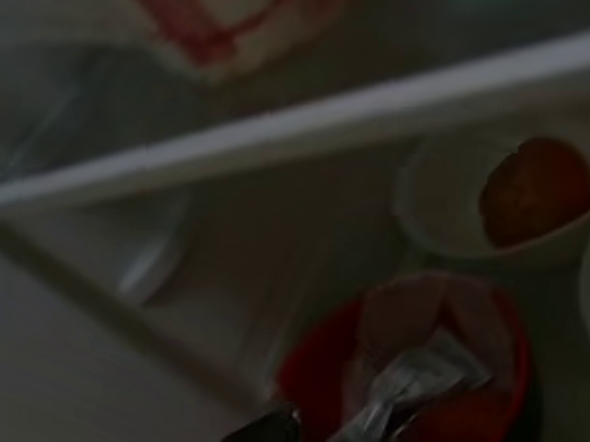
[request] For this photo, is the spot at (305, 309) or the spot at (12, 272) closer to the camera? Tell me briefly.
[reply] The spot at (12, 272), I think.
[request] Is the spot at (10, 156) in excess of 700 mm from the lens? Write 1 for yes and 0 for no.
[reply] 0
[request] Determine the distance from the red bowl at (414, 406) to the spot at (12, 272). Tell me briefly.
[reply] roughly 180 mm
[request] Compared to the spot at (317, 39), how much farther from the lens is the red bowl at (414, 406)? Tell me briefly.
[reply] I'd say 150 mm.
